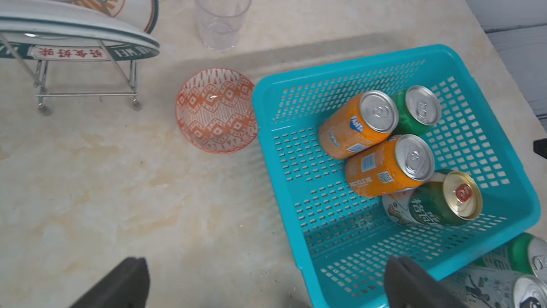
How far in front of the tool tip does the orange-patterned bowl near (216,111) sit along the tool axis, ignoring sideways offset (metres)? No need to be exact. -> 0.29 metres
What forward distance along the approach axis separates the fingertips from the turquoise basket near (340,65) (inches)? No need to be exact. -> 11 inches
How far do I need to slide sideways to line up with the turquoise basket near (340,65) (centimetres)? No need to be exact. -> 11 centimetres to the right
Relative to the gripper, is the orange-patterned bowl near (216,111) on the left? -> yep
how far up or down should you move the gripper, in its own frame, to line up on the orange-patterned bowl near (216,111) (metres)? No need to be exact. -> 0.08 metres down
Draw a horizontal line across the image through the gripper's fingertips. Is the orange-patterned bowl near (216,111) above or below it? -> above
